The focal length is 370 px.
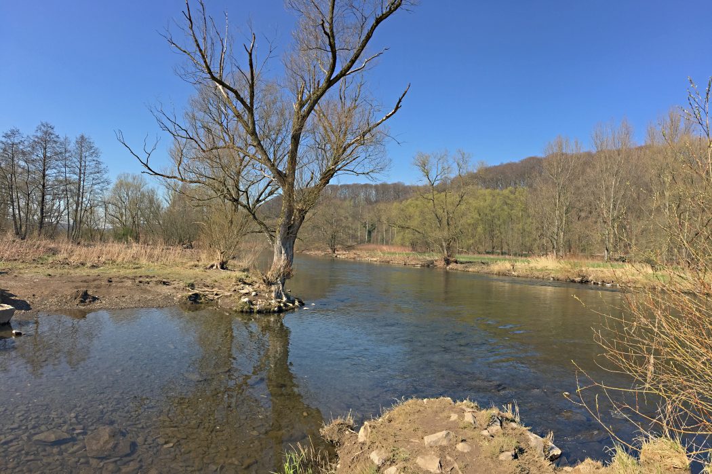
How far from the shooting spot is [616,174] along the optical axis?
116 feet

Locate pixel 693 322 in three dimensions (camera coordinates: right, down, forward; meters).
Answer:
(3.81, 0.97, 4.16)

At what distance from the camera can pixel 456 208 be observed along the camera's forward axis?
3969 centimetres

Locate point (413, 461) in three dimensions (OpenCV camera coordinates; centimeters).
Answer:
(52, 202, 332)

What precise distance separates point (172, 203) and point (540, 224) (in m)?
43.4

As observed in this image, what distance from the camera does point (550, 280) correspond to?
25844mm

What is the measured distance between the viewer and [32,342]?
7.50 m

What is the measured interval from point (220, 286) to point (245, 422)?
33.5 ft

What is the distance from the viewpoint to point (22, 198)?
105ft

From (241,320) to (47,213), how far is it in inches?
1351

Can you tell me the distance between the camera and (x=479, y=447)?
3463 millimetres

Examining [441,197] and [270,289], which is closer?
[270,289]

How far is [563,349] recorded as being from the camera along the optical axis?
898 cm

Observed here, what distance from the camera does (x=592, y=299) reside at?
1714 centimetres

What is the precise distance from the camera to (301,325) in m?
10.7

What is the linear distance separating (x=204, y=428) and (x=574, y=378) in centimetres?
653

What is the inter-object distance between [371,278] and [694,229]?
2106 cm

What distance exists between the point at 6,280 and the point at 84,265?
13.3 feet

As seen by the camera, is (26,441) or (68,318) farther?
(68,318)

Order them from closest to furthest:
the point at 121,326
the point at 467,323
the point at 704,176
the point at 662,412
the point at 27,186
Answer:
the point at 704,176, the point at 662,412, the point at 121,326, the point at 467,323, the point at 27,186

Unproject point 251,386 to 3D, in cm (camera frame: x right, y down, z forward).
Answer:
(-172, 247, 608)

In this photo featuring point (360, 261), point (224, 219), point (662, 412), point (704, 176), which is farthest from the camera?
point (360, 261)

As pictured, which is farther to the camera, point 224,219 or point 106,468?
point 224,219
